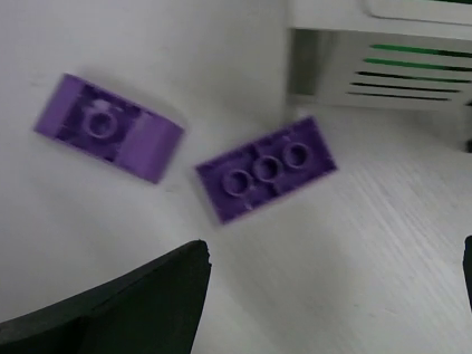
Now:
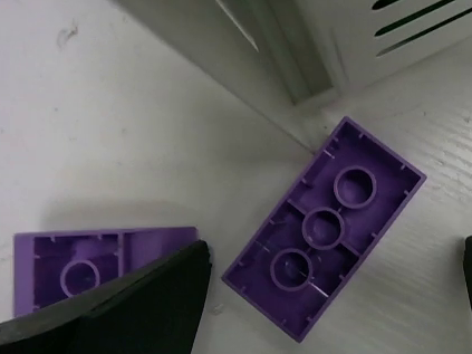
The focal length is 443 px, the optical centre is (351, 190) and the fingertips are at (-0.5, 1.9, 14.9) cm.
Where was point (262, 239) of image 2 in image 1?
[230, 157]
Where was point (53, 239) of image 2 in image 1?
[95, 90]
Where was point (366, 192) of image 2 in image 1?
[300, 161]
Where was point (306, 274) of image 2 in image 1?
[243, 190]
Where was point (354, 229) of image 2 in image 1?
[283, 178]
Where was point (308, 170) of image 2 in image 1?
[274, 133]
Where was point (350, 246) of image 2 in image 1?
[277, 186]
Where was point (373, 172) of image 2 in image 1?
[310, 153]
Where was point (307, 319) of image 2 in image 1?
[233, 215]
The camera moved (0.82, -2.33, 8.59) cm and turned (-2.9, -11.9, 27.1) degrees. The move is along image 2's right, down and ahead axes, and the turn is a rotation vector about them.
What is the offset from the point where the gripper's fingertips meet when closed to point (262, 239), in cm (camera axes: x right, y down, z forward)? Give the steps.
Same point in image 1: (230, 157)
Lens distortion: small
Without the rotation = (230, 157) rotated by (2.9, 11.9, -27.1) degrees = (315, 173)
Disparity in y = 173 - 239 = -66 px
Pixels from centre = 173 - 190 = -17 px
Depth = (focal length · move down - pixels from centre · move ahead) / disparity = (443 · (-2.33) - (-17) · 8.59) / (-66) = (-1032.19 - (-146.03)) / (-66) = -886.16 / (-66) = 13.4 cm
Right of the camera = (x - centre x) · depth / focal length = (262 - 351) · 13.4 / 443 = -2.7 cm
Down from the camera = (y - centre y) · depth / focal length = (239 - 190) · 13.4 / 443 = 1.5 cm
From the fingertips = (right, down, depth) - fingertips = (-2.7, 1.5, 13.4) - (-0.5, 1.9, 14.9) = (-2.2, -0.4, -1.5) cm
Would the fingertips close on that exact spot? maybe
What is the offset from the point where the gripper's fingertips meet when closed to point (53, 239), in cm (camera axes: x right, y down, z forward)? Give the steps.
Same point in image 1: (95, 90)
Lens distortion: small
Without the rotation = (95, 90) rotated by (2.9, 11.9, -27.1) degrees = (182, 174)
Disparity in x = 182 - 53 = 129 px
Pixels from centre = 182 - 351 = -169 px
Depth = (focal length · move right - pixels from centre · move ahead) / disparity = (443 · 0.82 - (-169) · 8.59) / 129 = (363.26 - (-1451.71)) / 129 = 1814.97 / 129 = 14.1 cm
Right of the camera ≈ -9.7 cm
Down from the camera ≈ 1.6 cm
From the fingertips = (right, down, depth) - fingertips = (-9.7, 1.6, 14.1) - (-0.5, 1.9, 14.9) = (-9.2, -0.3, -0.8) cm
Would the fingertips close on that exact spot? no
